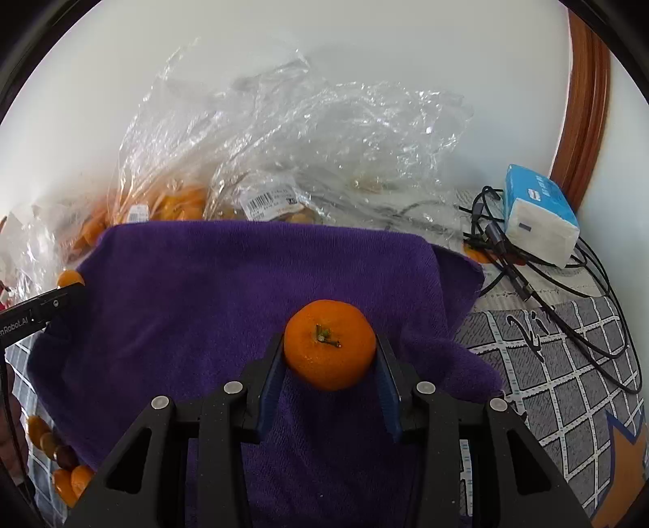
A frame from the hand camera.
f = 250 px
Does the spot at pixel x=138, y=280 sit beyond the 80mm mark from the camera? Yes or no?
yes
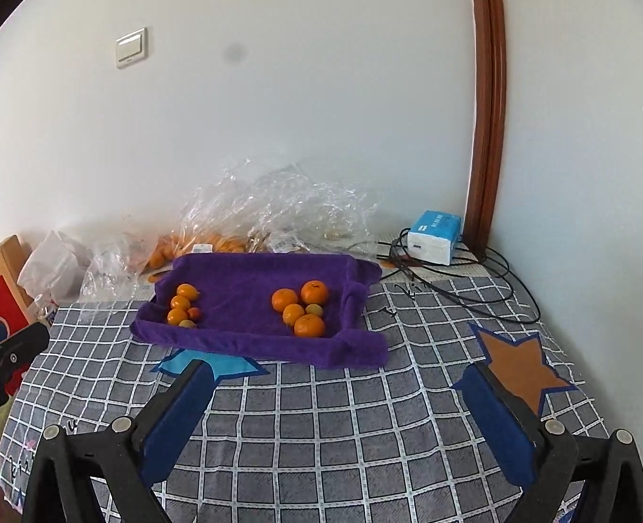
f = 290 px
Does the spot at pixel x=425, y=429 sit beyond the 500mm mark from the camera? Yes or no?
no
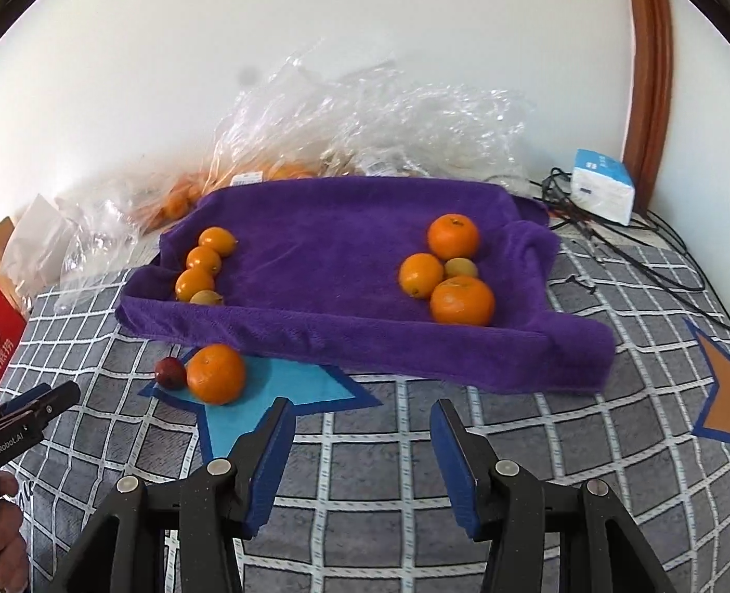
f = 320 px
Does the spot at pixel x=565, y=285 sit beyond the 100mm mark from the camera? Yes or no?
yes
